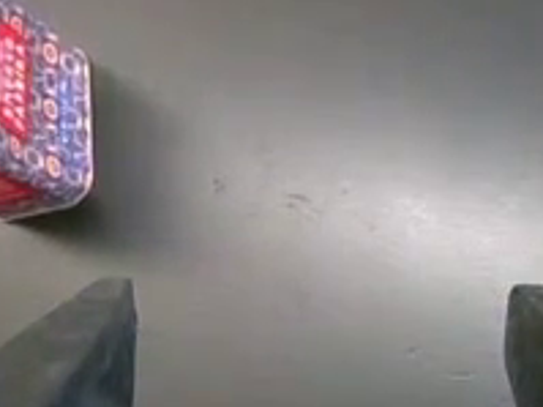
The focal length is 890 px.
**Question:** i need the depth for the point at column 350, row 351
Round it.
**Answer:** 28 centimeters

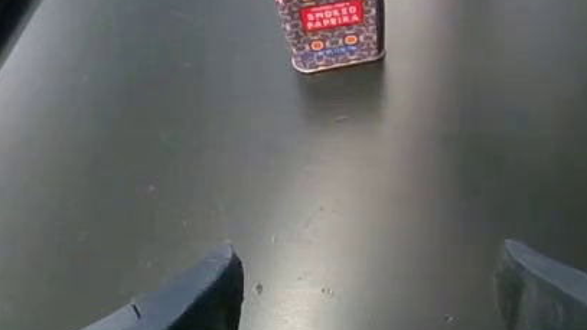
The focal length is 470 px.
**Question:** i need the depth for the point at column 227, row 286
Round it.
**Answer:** 9 centimeters

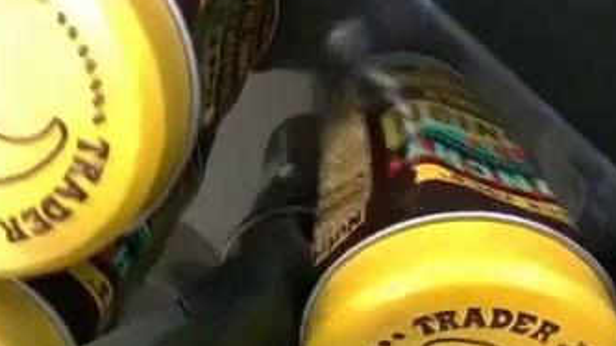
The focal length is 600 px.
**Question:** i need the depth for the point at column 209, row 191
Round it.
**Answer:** 21 centimeters

